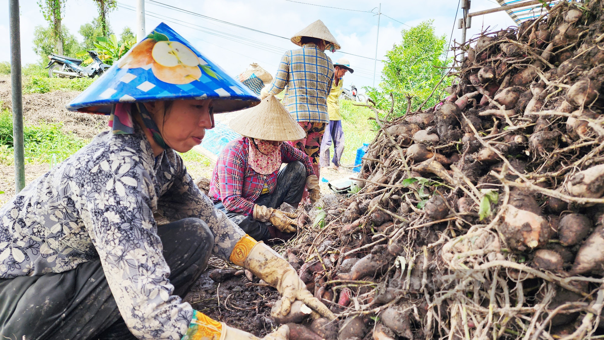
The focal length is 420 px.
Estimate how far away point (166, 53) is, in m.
1.01
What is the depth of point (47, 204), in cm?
103.1
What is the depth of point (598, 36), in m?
1.04
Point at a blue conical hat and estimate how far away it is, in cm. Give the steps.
Location: (164, 78)
Opposite edges: (68, 104), (253, 93)
Span in the image = √((253 - 68)² + (104 - 93)²) = 185 px
True span ≈ 43.6 cm
Distance = focal length × true span / span in the image = 420 × 43.6 / 185 = 99.0 cm
